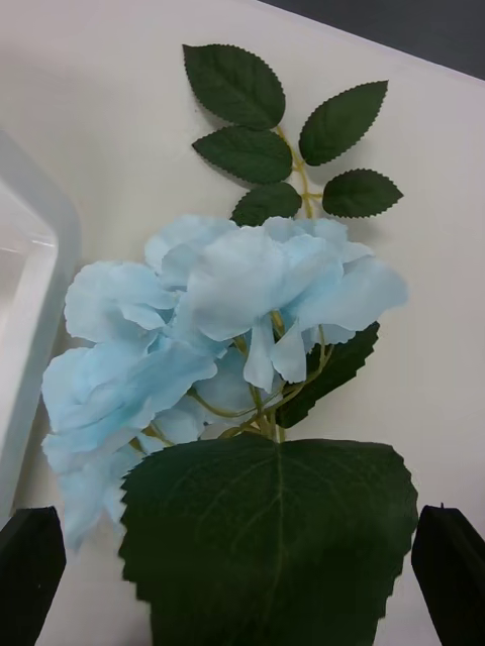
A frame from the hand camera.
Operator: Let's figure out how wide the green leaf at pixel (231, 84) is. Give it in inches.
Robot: Approximately 2.1 in
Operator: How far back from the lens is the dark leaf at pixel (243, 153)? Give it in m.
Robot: Approximately 0.234 m
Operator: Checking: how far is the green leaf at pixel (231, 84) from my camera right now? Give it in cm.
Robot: Approximately 23.4 cm
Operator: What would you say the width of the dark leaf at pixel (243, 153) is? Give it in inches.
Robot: Approximately 1.1 in
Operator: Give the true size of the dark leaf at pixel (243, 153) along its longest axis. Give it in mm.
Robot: Approximately 60 mm
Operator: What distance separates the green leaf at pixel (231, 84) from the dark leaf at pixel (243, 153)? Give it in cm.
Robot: Approximately 4.3 cm
